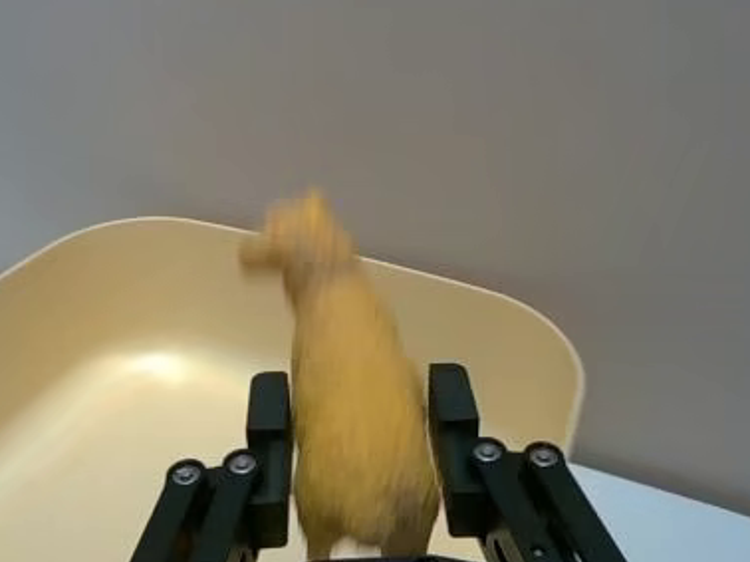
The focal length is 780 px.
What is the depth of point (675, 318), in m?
0.30
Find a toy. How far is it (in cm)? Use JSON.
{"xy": [368, 489], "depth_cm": 15.1}
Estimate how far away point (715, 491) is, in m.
0.33
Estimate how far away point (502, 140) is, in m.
0.30
